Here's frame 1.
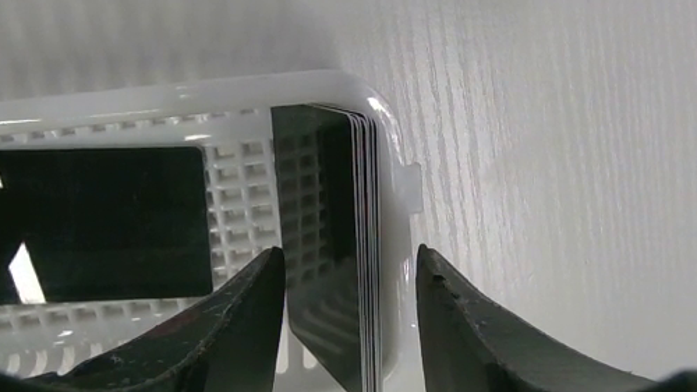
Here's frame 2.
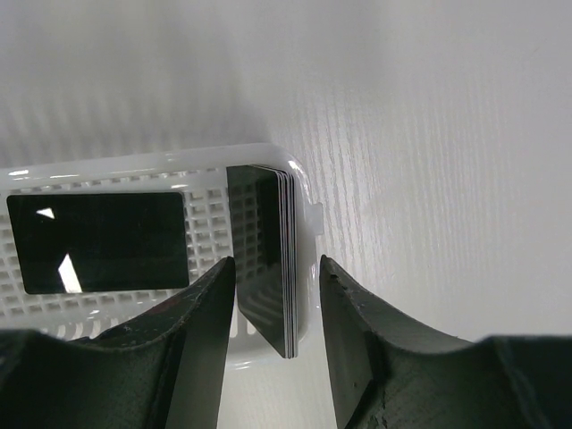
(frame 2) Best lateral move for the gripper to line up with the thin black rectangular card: left.
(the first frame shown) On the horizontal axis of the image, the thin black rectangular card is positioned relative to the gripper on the left.
